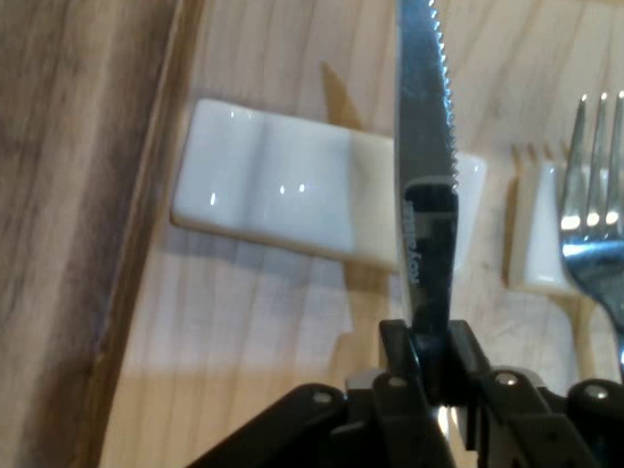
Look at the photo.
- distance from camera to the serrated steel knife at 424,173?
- About 162 mm
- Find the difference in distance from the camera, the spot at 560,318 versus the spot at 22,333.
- About 108 mm
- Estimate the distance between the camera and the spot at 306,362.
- About 244 mm
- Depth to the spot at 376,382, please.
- About 140 mm
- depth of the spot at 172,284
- About 250 mm
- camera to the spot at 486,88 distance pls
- About 263 mm
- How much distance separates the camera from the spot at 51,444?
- About 133 mm
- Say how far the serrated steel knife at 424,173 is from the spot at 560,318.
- About 112 mm
